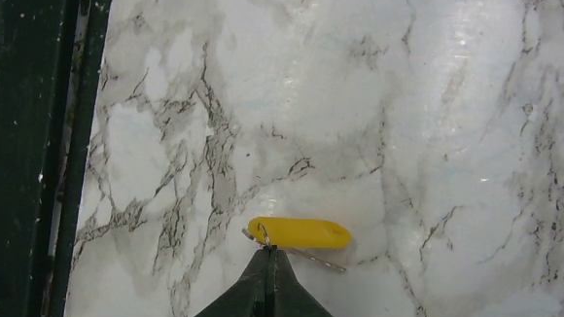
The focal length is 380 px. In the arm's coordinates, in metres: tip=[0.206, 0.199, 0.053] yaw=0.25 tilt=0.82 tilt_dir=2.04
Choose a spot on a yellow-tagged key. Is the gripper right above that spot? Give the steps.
Yellow-tagged key: pixel (299, 232)
Going straight down, the gripper lands at: (280, 251)
Error right in the picture: about 0.007 m
Error up in the picture: about 0.007 m
Picture right, in the arm's axes = (cos(yaw), sin(yaw)) = (cos(0.25), sin(0.25)) = (0.969, 0.247)
Picture up, in the arm's axes = (-sin(yaw), cos(yaw)) = (-0.247, 0.969)
Move = error right * picture right + error up * picture up = 0.007 * (0.969, 0.247) + 0.007 * (-0.247, 0.969) = (0.005, 0.009) m
Target = tip + move = (0.206, 0.199) + (0.005, 0.009) = (0.211, 0.208) m
Length of the move = sqrt(0.005^2 + 0.009^2) = 0.010 m
Lined up (within 0.02 m)? 0.010 < 0.02, so yes
